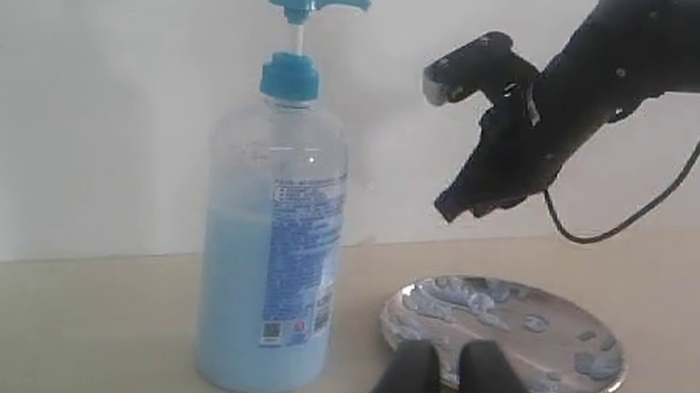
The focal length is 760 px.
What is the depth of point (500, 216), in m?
0.89
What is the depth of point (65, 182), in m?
0.64
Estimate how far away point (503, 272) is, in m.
0.81
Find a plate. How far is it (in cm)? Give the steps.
Location: (571, 333)
Edge pixels: (380, 313), (626, 363)
Size in the image = √((626 - 380)² + (363 - 313)²) = 251 px
True size ≈ 20.3 cm
Distance from the camera = focal length × true size / size in the image = 760 × 20.3 / 251 = 61.5 cm
